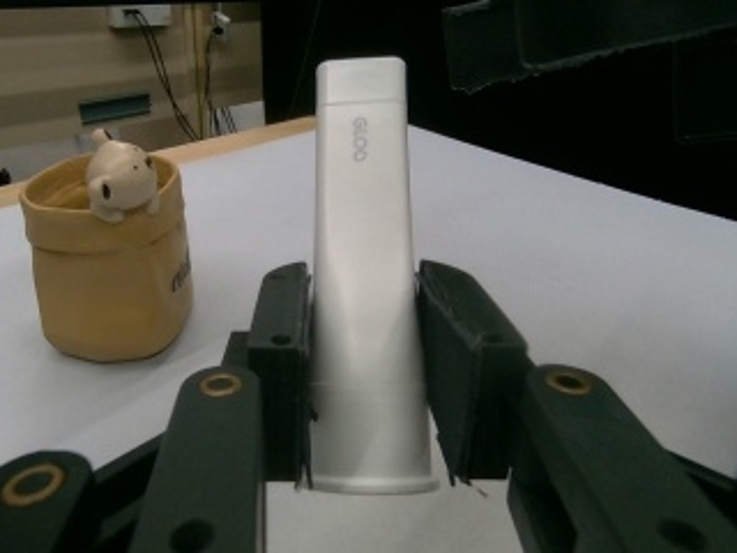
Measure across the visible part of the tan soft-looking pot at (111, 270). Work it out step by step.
Actual size ≈ 6.7 cm
Edge pixels: (33, 266), (186, 249)
Apparent size = √((186 − 33)² + (266 − 249)²) = 154 px
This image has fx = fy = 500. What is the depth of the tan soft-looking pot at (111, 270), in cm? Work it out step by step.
Distance = focal length × actual size ÷ apparent size = 500 × 6.7 ÷ 154 = 21.8 cm
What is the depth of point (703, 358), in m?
0.26
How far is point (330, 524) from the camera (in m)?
0.18
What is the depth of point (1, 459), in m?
0.19
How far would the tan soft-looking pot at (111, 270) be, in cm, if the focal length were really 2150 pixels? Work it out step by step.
Distance = focal length × actual size ÷ apparent size = 2150 × 6.7 ÷ 154 = 93.5 cm
